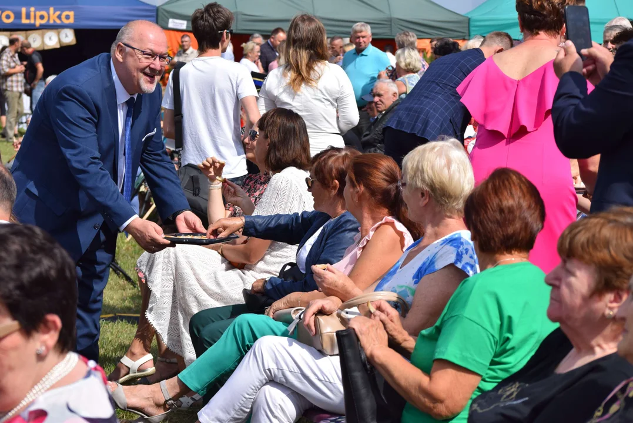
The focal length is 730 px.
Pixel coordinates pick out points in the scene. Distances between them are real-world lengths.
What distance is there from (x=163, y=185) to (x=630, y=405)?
3155 mm

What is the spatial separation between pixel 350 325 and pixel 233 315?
5.49 ft

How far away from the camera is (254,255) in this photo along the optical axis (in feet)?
14.6

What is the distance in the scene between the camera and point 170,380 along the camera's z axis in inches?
140

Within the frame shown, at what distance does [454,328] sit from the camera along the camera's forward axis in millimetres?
2240

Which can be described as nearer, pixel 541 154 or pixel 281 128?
pixel 541 154

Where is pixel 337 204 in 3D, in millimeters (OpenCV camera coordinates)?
(114, -36, 3932)

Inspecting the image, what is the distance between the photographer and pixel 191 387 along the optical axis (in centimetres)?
341

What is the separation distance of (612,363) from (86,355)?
309 cm

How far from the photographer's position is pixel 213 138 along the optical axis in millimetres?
5559

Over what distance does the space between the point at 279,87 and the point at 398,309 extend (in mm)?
3187

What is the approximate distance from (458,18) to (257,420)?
55.9 feet

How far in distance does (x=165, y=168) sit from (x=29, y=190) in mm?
815

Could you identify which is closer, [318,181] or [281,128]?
[318,181]

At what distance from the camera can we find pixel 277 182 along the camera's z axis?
4516 mm

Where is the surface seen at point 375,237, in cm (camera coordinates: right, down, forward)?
(28, 12, 339)

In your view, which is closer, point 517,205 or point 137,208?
point 517,205

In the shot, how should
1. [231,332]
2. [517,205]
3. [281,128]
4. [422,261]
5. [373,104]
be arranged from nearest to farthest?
[517,205] < [422,261] < [231,332] < [281,128] < [373,104]

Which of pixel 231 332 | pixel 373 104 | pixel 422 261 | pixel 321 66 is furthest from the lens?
pixel 373 104

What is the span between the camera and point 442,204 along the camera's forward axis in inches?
117

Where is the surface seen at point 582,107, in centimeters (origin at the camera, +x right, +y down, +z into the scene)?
(86, -34, 237)

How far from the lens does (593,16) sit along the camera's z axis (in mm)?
15047

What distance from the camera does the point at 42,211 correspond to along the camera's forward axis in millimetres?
3736
